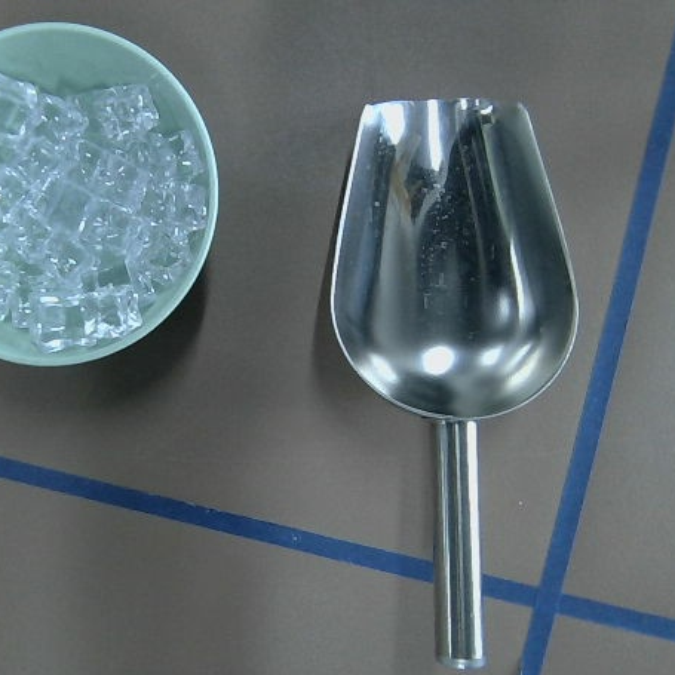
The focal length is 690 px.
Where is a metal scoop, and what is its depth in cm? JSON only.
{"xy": [454, 267], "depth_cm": 29.1}
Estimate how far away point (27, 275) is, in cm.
29.5
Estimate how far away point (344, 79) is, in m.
0.32
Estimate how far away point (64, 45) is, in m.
0.28
